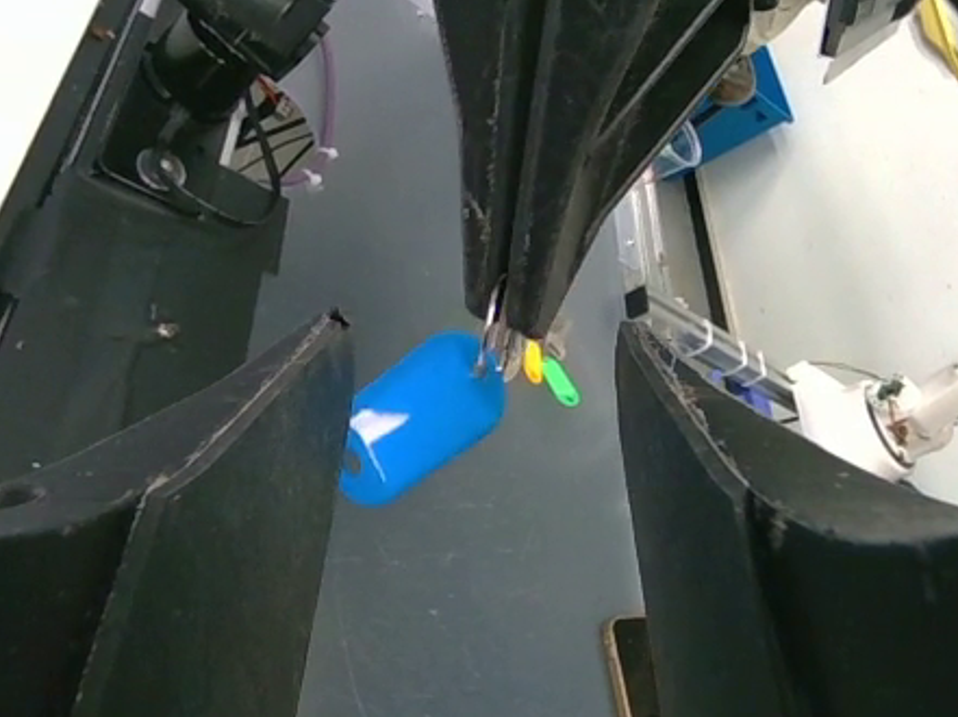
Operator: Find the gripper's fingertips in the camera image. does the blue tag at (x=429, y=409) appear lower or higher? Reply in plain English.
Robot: In the camera image, the blue tag at (x=429, y=409) appears lower than the gripper's fingertips.
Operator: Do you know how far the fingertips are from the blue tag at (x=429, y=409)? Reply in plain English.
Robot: The distance from the fingertips to the blue tag at (x=429, y=409) is 1.0in.
